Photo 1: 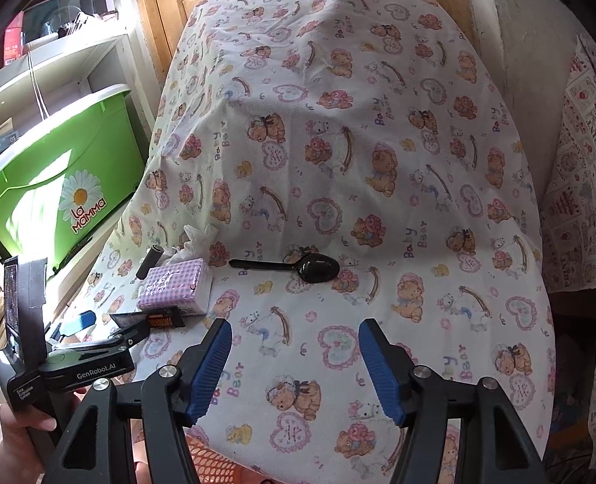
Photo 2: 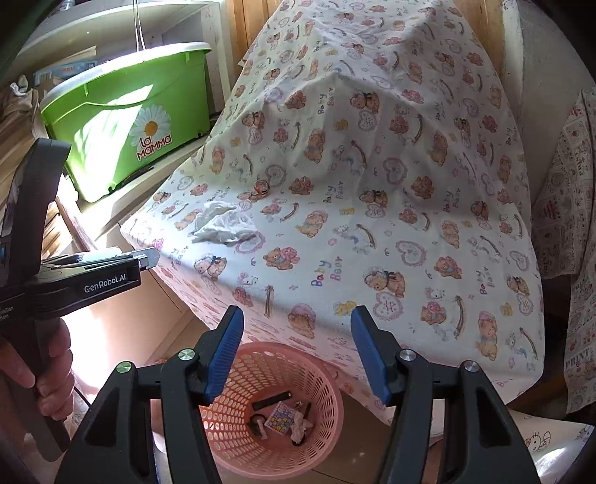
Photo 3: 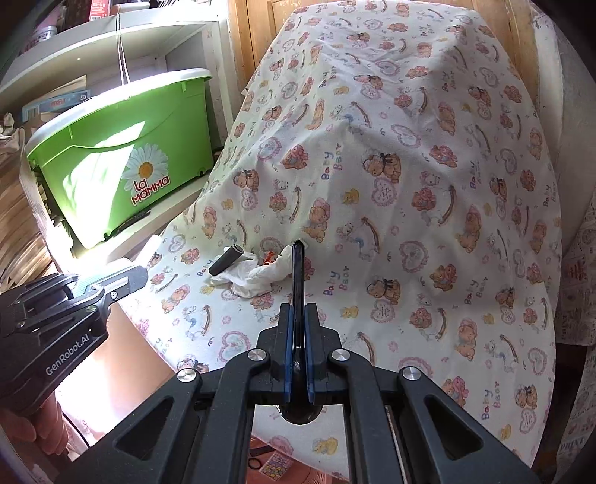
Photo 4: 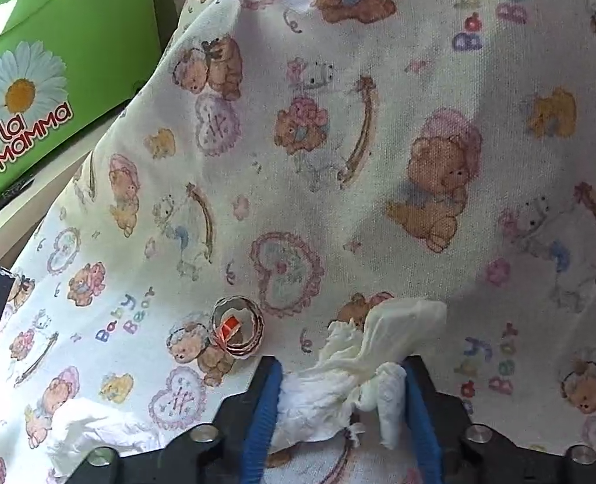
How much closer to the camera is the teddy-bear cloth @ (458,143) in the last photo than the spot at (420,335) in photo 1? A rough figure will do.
2 inches
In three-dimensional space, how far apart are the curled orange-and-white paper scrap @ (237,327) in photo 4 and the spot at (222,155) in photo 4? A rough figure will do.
3 inches
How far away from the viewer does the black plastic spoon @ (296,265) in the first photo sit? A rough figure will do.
9 inches
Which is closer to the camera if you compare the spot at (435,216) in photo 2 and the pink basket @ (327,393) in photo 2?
the spot at (435,216) in photo 2
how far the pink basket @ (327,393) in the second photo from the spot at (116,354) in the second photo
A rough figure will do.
20 inches
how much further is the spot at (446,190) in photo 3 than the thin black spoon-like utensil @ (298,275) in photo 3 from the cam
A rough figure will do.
2 inches
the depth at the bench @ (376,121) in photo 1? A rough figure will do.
8 inches
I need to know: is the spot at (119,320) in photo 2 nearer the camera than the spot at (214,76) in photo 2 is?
yes
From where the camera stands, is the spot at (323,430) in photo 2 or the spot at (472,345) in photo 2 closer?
the spot at (472,345) in photo 2
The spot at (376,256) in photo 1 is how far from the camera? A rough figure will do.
9 inches
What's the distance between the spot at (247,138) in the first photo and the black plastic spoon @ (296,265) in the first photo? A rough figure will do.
5 inches
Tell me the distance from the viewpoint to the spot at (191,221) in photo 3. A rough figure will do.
13 inches
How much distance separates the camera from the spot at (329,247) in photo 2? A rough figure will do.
9 inches
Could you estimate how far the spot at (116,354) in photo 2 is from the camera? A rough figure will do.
15 inches
